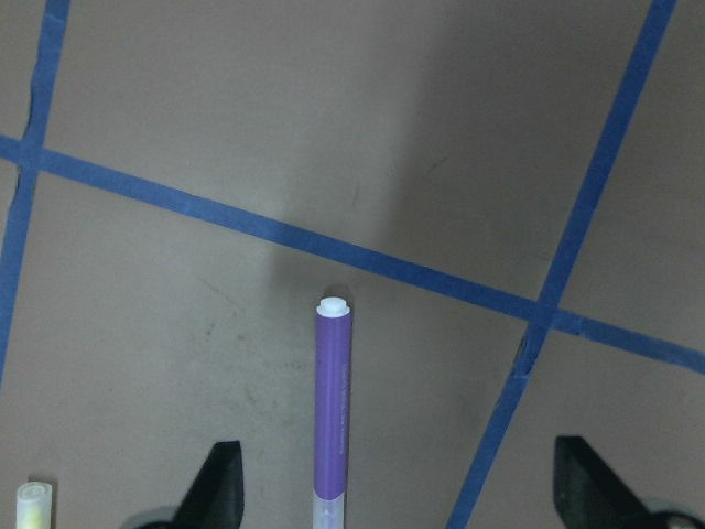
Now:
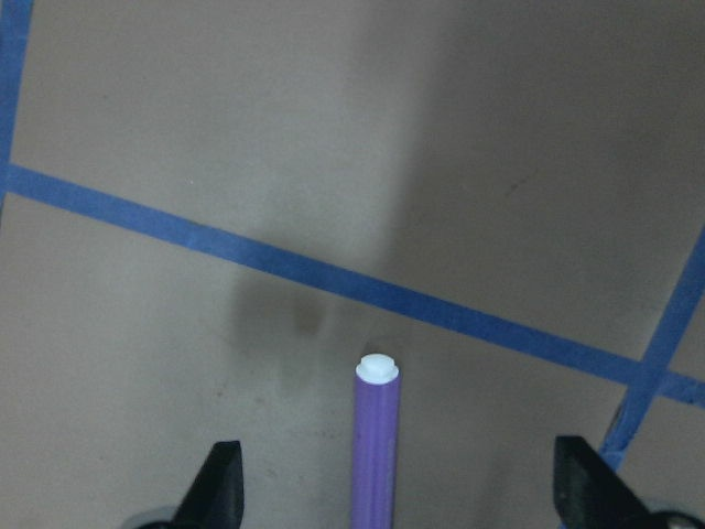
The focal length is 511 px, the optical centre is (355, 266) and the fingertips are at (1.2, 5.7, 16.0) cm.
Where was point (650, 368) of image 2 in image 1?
[544, 307]
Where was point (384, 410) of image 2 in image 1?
[338, 341]
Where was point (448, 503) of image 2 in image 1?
[392, 420]
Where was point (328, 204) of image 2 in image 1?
[294, 179]
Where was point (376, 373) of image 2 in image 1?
[331, 310]
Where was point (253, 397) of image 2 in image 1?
[236, 335]
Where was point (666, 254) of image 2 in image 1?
[552, 216]
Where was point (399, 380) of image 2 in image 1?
[350, 318]
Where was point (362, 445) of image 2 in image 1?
[322, 373]
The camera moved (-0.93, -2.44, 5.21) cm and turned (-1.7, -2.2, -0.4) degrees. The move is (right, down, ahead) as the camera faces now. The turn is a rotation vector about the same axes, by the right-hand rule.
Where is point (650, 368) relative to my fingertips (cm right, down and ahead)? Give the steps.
Same point in image 1: (544, 307)
Lens distortion: small
Without the rotation = (544, 307) rotated by (1.7, 2.2, 0.4) degrees = (566, 294)
Disparity in x = 566 - 650 = -84 px
Pixels from centre = 566 - 355 = 211 px
Depth = (focal length * move right - pixels from centre * move ahead) / disparity = (511 * (-0.93) - 211 * 5.21) / (-84) = (-475.23 - 1099.31) / (-84) = -1574.54 / (-84) = 18.7 cm
Right of the camera = (x - centre x) * depth / focal length = (650 - 355) * 18.7 / 511 = 10.8 cm
Down from the camera = (y - centre y) * depth / focal length = (368 - 266) * 18.7 / 511 = 3.7 cm
Offset = (right, down, depth) - fingertips = (10.8, 3.7, 18.7) - (1.2, 5.7, 16.0) = (9.6, -2.0, 2.7) cm
Would the fingertips close on that exact spot? no
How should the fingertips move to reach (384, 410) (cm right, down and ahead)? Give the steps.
Same point in image 1: (338, 341)
Lens distortion: small
Without the rotation = (338, 341) rotated by (1.7, 2.2, 0.4) degrees = (357, 325)
Disparity in y = 325 - 410 = -85 px
Pixels from centre = 325 - 266 = 59 px
Depth = (focal length * move down - pixels from centre * move ahead) / disparity = (511 * (-2.44) - 59 * 5.21) / (-85) = (-1246.84 - 307.39) / (-85) = -1554.23 / (-85) = 18.3 cm
Right of the camera = (x - centre x) * depth / focal length = (384 - 355) * 18.3 / 511 = 1.0 cm
Down from the camera = (y - centre y) * depth / focal length = (410 - 266) * 18.3 / 511 = 5.2 cm
Offset = (right, down, depth) - fingertips = (1.0, 5.2, 18.3) - (1.2, 5.7, 16.0) = (-0.2, -0.5, 2.3) cm
Would the fingertips close on that exact spot? no
